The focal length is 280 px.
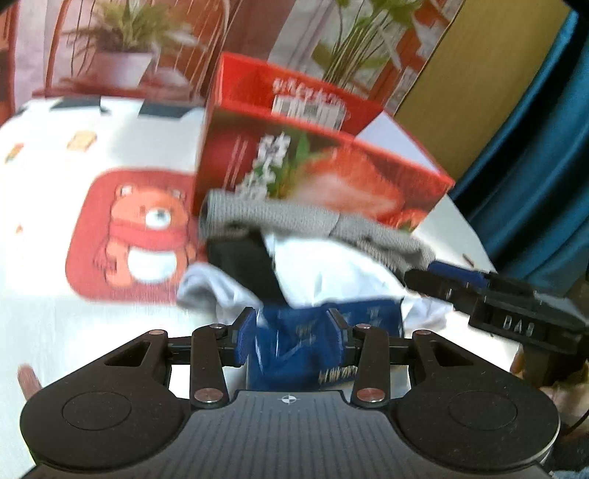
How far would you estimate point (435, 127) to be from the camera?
672mm

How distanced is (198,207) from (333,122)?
305 millimetres

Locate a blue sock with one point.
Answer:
(294, 350)

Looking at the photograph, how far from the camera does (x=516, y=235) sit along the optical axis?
1.590 ft

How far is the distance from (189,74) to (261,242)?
1.601 feet

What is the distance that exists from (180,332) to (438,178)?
31.6 cm

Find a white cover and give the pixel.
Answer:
(55, 166)

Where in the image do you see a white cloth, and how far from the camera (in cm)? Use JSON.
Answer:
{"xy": [331, 273], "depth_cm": 25.1}

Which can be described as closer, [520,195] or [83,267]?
[83,267]

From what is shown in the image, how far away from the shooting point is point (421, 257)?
1.020 ft

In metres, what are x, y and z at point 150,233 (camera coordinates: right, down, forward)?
(-0.134, -0.012, 0.234)

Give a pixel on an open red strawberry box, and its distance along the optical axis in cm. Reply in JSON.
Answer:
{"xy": [324, 173], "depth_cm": 25.9}

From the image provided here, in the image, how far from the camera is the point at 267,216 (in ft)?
0.790

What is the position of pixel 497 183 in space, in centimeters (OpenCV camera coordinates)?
(60.4, -18.4, 63.0)

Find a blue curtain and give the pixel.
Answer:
(533,166)

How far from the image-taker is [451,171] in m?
0.726

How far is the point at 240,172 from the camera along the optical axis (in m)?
0.240

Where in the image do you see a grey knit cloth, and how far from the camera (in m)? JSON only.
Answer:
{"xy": [294, 217], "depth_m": 0.256}

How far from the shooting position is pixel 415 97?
2.104 feet

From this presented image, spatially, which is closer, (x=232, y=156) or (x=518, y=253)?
(x=232, y=156)

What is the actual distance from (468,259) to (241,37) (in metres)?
0.655

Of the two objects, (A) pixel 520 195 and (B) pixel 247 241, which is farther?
(A) pixel 520 195

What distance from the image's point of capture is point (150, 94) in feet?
1.587
